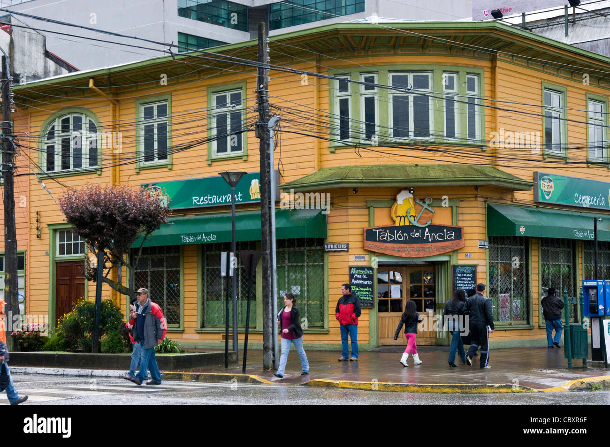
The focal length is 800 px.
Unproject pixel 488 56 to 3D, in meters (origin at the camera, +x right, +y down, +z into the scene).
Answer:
(5.05, -4.59, 22.12)

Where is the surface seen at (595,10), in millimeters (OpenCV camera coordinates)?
(11346, -8328, 31469)

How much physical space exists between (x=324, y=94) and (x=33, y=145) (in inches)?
453

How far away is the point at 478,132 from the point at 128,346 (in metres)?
10.8

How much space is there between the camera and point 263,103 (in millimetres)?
16984

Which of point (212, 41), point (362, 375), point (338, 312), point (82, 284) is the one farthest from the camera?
point (212, 41)

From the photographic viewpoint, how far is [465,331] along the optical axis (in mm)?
16734

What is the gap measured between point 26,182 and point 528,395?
20666 mm

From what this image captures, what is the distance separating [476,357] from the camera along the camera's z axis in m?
18.8

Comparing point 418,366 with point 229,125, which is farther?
point 229,125

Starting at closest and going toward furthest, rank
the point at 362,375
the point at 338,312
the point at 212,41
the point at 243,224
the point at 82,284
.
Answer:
the point at 362,375, the point at 338,312, the point at 243,224, the point at 82,284, the point at 212,41

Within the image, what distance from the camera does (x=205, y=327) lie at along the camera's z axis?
2405 centimetres

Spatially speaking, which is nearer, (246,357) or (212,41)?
(246,357)

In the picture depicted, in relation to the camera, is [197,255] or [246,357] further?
[197,255]

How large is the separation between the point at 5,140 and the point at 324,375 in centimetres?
1159

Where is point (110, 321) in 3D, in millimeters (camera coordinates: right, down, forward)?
(-4648, 2343, 19234)

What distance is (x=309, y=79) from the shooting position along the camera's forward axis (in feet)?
72.8

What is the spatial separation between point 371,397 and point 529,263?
1203 cm

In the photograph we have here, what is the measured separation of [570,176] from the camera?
79.4 feet

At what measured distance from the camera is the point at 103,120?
1032 inches

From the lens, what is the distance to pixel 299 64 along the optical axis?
74.1 feet

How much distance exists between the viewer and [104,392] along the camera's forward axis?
13078 mm
